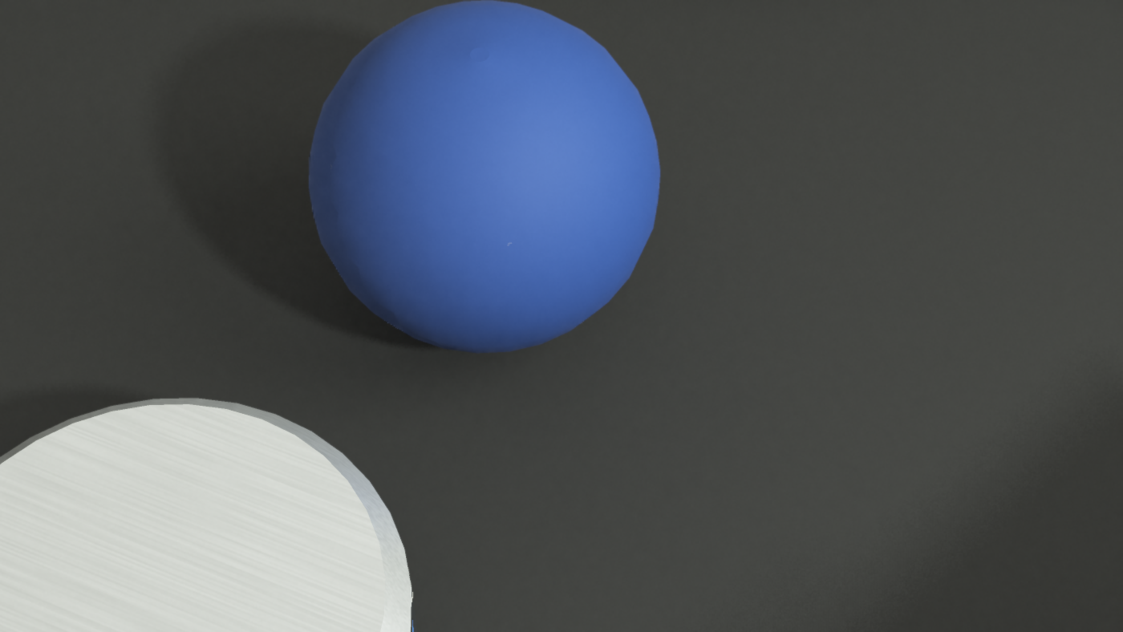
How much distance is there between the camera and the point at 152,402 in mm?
337

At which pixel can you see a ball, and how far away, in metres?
(484, 176), 0.334 metres

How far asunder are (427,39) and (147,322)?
3.51 inches

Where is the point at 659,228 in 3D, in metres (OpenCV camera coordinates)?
(0.021, -0.018, 0.403)

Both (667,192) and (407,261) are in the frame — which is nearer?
(407,261)

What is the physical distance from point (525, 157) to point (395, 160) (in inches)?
0.90

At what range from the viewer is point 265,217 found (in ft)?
1.327

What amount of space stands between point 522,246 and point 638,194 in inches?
1.04

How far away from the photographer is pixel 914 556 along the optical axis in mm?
357

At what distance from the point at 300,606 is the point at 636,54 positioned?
17.2cm

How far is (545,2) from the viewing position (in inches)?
17.43

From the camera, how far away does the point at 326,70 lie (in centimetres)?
43.0

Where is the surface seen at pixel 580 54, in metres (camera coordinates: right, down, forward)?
(0.003, -0.047, 0.349)

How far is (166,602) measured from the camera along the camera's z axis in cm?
31.1

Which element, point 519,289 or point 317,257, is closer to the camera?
point 519,289

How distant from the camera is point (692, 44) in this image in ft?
1.427

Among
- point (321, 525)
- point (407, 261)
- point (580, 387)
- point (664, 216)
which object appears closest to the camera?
point (321, 525)

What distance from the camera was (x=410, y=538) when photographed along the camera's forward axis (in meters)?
0.359
